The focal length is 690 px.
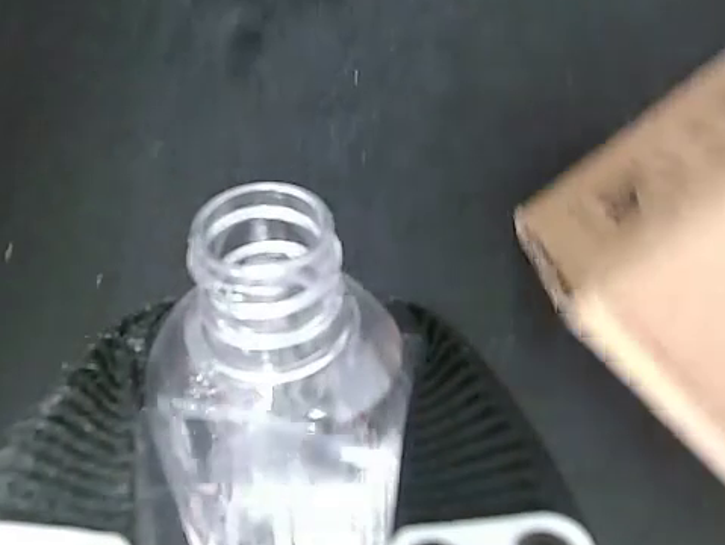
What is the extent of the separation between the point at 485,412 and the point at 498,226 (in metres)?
0.102

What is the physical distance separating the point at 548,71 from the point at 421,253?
2.36 inches

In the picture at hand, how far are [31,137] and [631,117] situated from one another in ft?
0.527

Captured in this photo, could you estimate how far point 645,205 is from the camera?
0.532ft

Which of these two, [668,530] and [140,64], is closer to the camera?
[140,64]

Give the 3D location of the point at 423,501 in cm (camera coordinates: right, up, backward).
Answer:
(0.7, -2.8, -8.8)

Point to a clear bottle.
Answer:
(265, 276)

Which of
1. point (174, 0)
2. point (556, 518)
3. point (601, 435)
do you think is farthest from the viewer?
point (601, 435)

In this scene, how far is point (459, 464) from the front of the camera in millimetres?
94

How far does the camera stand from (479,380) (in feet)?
0.365

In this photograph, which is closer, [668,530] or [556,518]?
[556,518]

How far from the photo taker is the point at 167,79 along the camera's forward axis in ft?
0.569

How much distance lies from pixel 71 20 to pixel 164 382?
106 millimetres

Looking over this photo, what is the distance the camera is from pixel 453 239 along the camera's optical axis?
0.200 m

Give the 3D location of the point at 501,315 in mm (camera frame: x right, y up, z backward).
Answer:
(42, -13, -213)

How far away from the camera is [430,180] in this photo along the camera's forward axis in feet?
0.626

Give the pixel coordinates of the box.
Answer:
(677, 315)

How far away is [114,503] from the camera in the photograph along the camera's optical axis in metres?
0.086

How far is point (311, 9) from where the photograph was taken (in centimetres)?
16.7
